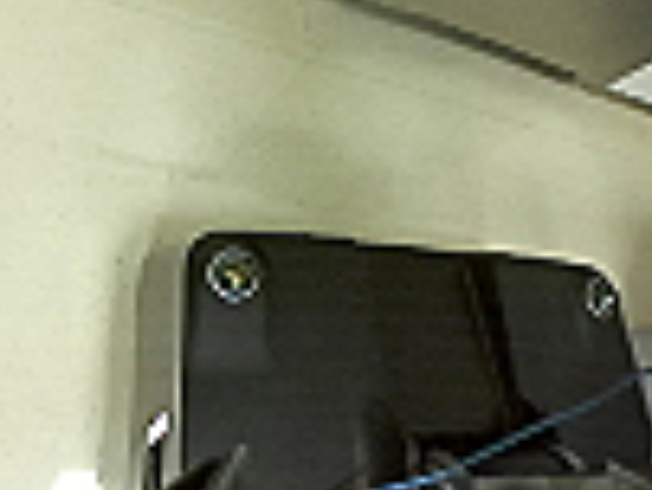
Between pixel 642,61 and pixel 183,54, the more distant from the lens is pixel 642,61.
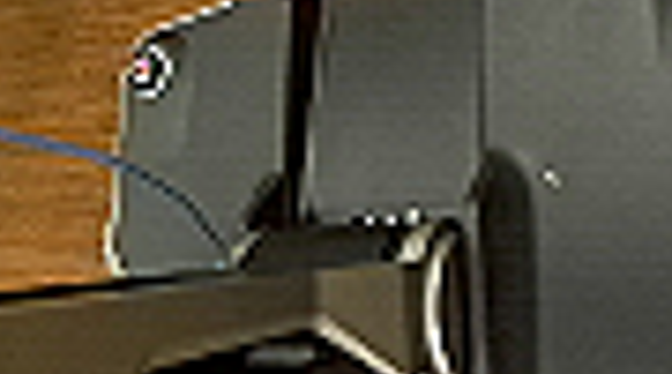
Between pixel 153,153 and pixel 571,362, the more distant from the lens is pixel 153,153.
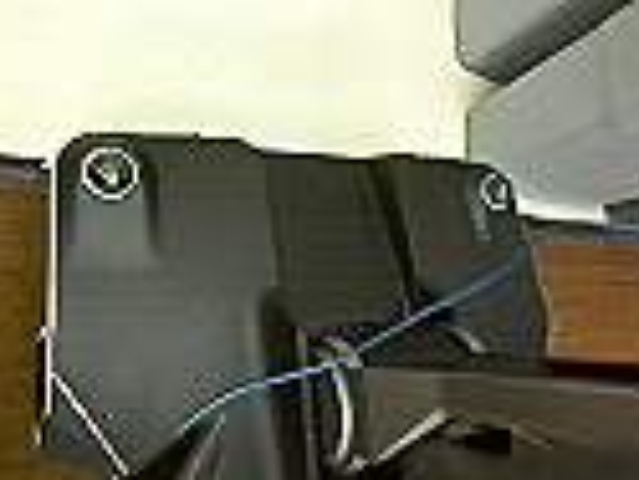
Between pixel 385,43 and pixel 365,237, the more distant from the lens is pixel 385,43.
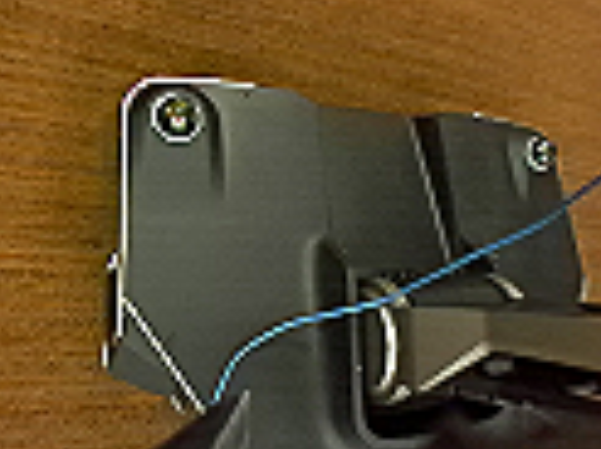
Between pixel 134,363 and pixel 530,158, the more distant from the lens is pixel 530,158.
